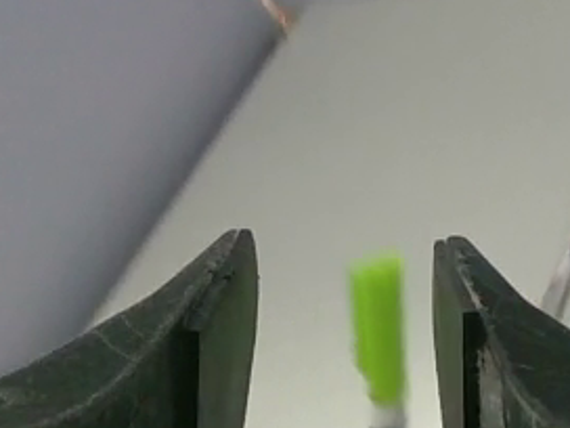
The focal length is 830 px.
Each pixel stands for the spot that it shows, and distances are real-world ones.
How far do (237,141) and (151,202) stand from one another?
0.126 m

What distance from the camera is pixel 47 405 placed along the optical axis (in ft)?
0.244

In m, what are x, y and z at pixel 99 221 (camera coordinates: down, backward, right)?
(0.006, -0.894, -0.192)

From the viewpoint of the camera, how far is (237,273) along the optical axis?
0.126 metres

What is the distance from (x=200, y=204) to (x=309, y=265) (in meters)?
0.195

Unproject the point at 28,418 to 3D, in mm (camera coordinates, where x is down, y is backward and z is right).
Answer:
(16, -71, -20)

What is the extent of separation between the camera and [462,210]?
24.81 inches

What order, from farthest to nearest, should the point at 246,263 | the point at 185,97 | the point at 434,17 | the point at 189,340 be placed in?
the point at 185,97, the point at 434,17, the point at 246,263, the point at 189,340

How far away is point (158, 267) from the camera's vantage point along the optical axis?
827 mm

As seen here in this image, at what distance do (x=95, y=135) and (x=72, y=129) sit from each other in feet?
0.086

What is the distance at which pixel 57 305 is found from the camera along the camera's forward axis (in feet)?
2.854

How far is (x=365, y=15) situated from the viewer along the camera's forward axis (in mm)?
896

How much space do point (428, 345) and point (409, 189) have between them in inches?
6.12

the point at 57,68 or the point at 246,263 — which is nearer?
the point at 246,263

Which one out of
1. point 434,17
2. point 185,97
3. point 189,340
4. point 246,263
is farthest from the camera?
point 185,97

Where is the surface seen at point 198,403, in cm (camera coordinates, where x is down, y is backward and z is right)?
(2.2, -9.9, -1.0)

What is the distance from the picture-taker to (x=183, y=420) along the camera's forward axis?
0.306ft

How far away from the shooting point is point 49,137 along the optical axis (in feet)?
2.781

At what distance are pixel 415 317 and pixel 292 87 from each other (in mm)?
374

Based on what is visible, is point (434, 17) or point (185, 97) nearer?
point (434, 17)

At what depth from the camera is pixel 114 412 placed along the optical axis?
72mm

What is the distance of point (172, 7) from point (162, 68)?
0.071 meters
